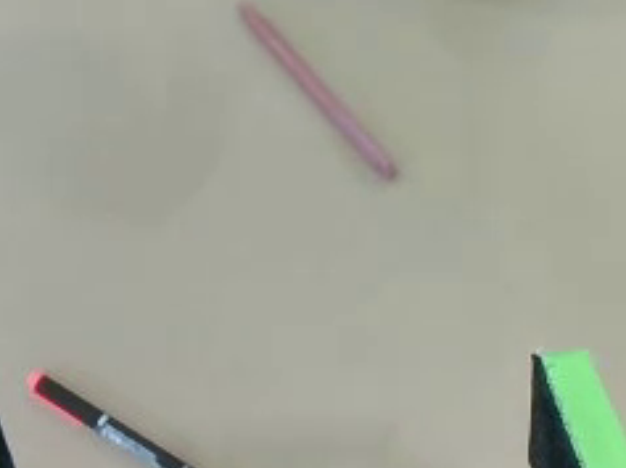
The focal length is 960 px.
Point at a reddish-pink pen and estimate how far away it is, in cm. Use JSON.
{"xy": [254, 19], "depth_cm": 57.8}
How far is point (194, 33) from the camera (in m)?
0.583
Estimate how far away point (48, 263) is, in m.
0.547
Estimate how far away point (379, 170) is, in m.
0.539
